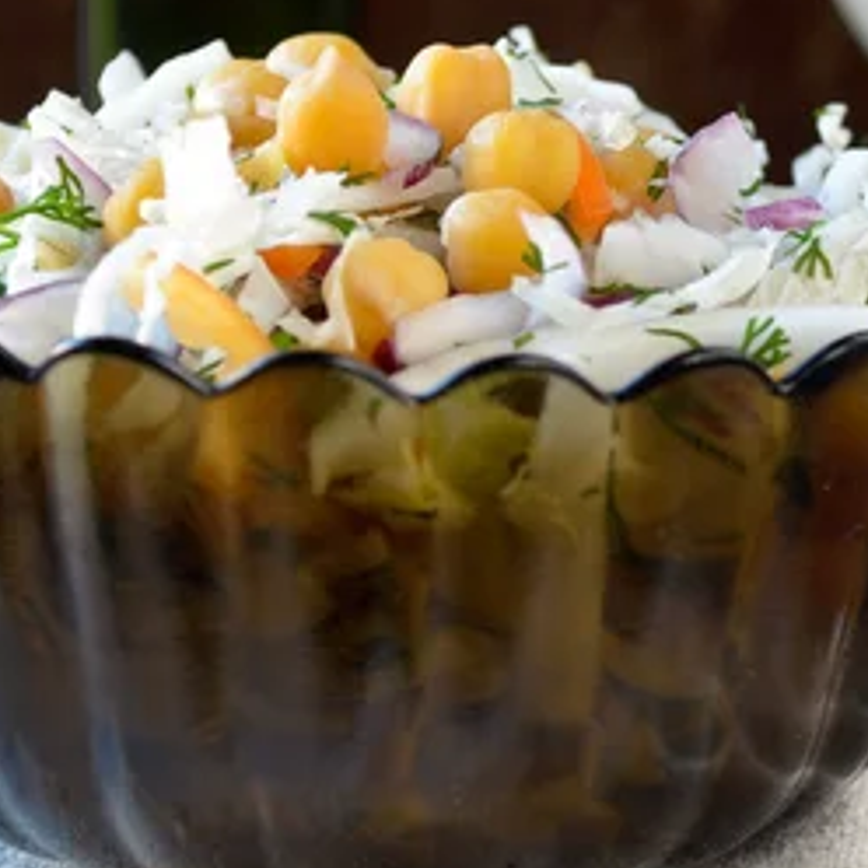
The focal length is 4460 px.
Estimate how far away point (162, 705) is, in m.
0.43
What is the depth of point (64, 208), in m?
0.46
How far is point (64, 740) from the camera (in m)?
0.44
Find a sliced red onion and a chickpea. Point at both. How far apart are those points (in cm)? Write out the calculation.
Sliced red onion: at (456, 327), depth ≈ 43.4 cm
Chickpea: at (334, 117), depth ≈ 45.5 cm
Gap in the image plane ≈ 2.5 cm
Depth gap = 45.5 - 43.4 = 2.1 cm
Straight-line distance = sqrt(gap in the image plane^2 + depth gap^2) = sqrt(2.5^2 + 2.1^2) = 3.3 cm
